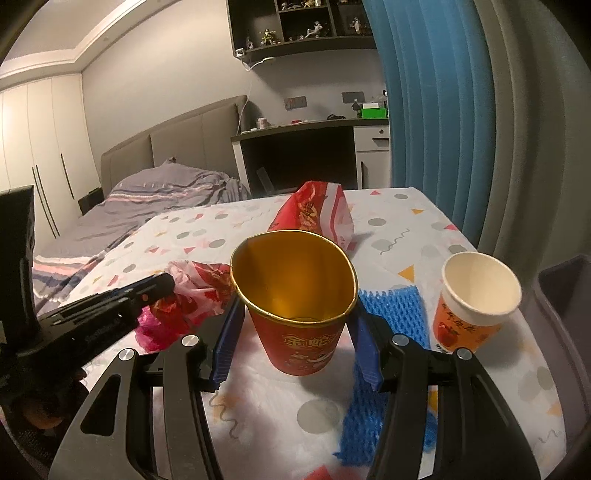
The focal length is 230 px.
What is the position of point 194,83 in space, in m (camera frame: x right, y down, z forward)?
(-0.859, -1.330, 1.456)

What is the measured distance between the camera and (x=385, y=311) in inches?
8.06

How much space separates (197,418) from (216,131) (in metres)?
1.727

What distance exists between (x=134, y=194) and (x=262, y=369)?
168.3 cm

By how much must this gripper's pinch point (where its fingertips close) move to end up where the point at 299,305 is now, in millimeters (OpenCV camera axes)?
(1, 8, 23)

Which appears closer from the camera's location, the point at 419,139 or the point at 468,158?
the point at 468,158

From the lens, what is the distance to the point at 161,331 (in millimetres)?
172

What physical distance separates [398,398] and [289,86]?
6.202 feet

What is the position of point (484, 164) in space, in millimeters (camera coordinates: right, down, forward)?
(403, -161, 340)

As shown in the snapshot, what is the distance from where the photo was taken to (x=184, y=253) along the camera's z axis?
0.384m

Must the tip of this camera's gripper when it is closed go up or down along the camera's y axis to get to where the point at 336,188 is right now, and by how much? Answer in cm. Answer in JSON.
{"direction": "up", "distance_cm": 11.2}

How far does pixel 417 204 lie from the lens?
16.58 inches

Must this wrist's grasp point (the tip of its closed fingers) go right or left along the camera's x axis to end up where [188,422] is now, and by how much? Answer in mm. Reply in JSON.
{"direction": "left", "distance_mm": 29}

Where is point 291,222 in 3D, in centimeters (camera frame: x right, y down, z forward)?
(-0.5, -2.3, 28.4)

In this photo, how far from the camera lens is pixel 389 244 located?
31.6cm

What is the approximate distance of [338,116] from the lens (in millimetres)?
1568

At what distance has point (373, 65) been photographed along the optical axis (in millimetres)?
1304

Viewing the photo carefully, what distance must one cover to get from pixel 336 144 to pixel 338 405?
1.355 metres

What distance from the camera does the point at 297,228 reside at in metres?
0.281

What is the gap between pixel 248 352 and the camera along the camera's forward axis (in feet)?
0.637

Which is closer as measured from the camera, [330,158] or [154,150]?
[330,158]

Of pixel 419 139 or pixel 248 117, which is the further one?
pixel 248 117

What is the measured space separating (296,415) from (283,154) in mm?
1510

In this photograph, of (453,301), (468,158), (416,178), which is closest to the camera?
(453,301)

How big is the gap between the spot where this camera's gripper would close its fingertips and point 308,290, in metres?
0.020

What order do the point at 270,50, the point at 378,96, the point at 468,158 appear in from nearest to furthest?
the point at 468,158
the point at 270,50
the point at 378,96

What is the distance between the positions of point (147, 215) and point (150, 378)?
1.293m
